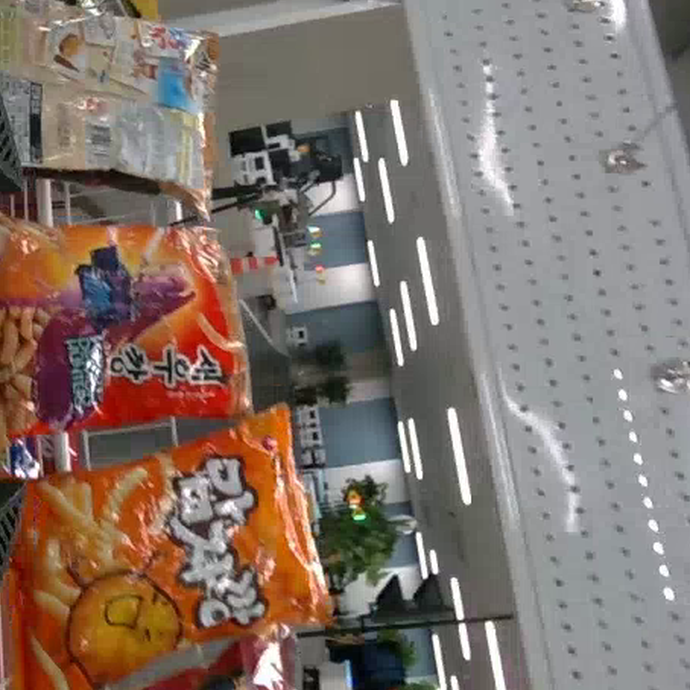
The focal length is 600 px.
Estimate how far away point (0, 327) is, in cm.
39.5
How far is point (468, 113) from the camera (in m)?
0.49
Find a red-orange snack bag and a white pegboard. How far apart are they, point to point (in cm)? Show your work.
Red-orange snack bag: pixel (158, 553), depth ≈ 40.6 cm
White pegboard: pixel (584, 291), depth ≈ 46.1 cm
Offset across the image ≈ 36.9 cm
Depth offset = 46.1 - 40.6 = 5.5 cm
Total distance = √(offset across the image² + depth offset²) = √(36.9² + 5.5²) = 37.3 cm
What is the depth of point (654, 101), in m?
0.47
